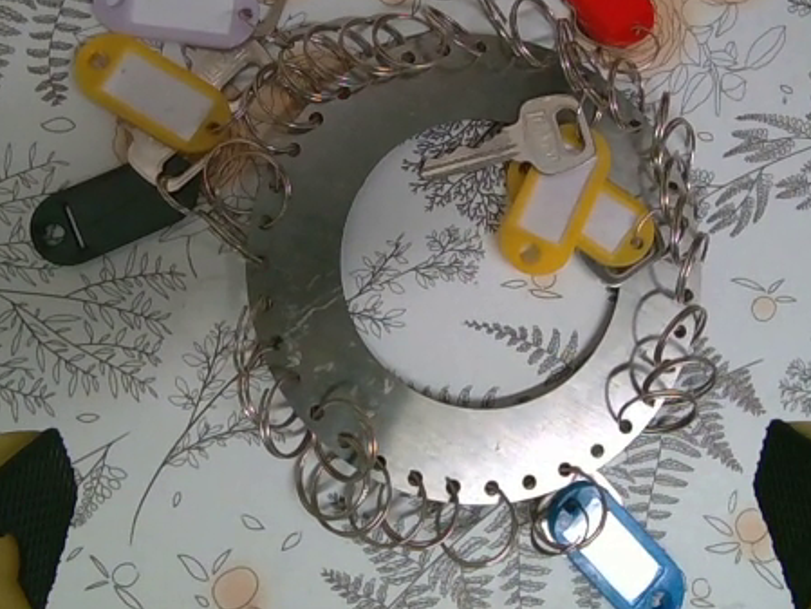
### Someone wants to drag the silver key at (531, 141) to the yellow tag at (143, 87). Do they drag it right or left in the picture?
a) left b) right
a) left

### Does the yellow tag at (143, 87) have a width larger than 9 mm?
a) Yes b) No
a) Yes

### To put the yellow tag at (143, 87) where the red tag at (613, 6) is, should it go right or left in the photo?
a) left b) right
b) right

### camera frame: the location of the blue tag at (624, 562) relative to the silver key at (531, 141), as left/right, up/down, forward/back distances?
a) 25 mm to the right; 124 mm down; 11 mm back b) 25 mm to the right; 124 mm up; 11 mm back c) 25 mm to the left; 124 mm up; 11 mm back d) 25 mm to the left; 124 mm down; 11 mm back
a) 25 mm to the right; 124 mm down; 11 mm back

### To drag the red tag at (613, 6) across to the blue tag at (624, 562), does it go up or down in the image?
a) down b) up
a) down

### To get to the blue tag at (624, 562), does the yellow tag at (143, 87) need to travel up or down in the frame?
a) up b) down
b) down

